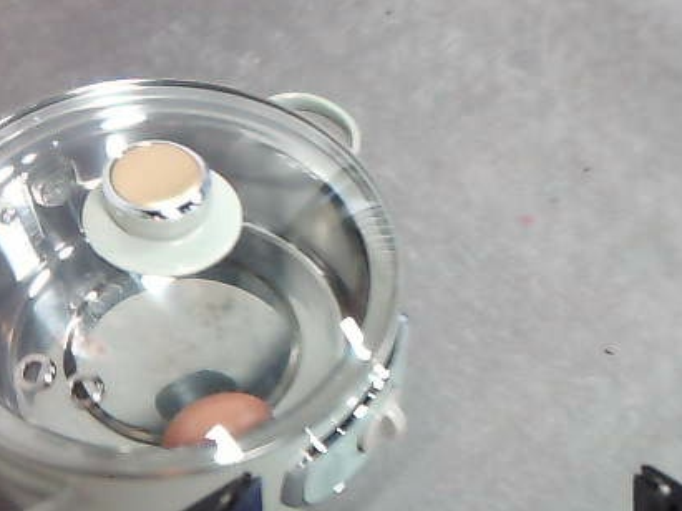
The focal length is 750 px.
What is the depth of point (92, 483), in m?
0.332
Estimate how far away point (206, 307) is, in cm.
51.1
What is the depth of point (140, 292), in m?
0.502
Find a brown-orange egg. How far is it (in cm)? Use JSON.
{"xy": [238, 412], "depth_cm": 39.7}
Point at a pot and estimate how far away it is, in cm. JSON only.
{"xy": [145, 259], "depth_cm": 34.3}
